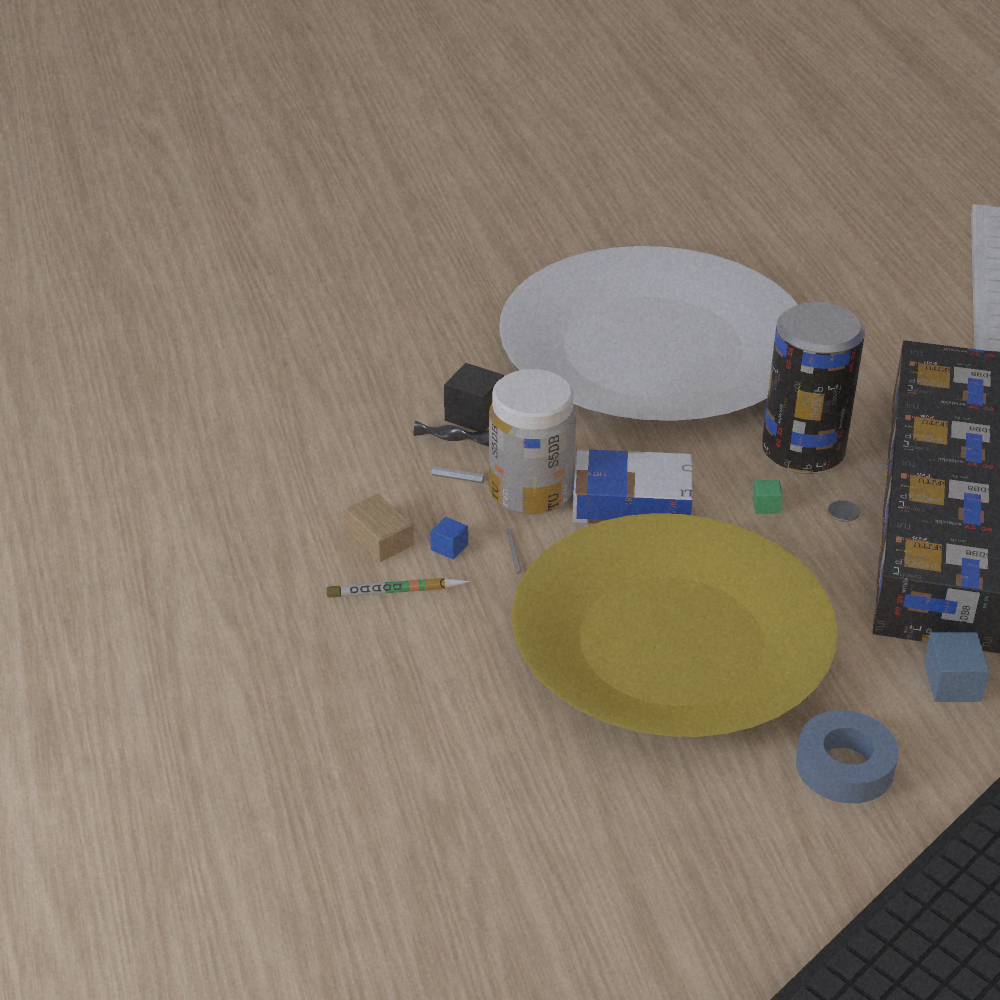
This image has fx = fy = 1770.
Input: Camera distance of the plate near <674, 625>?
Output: 4.1 ft
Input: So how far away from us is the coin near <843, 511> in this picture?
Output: 4.4 ft
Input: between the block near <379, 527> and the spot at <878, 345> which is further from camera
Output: the spot at <878, 345>
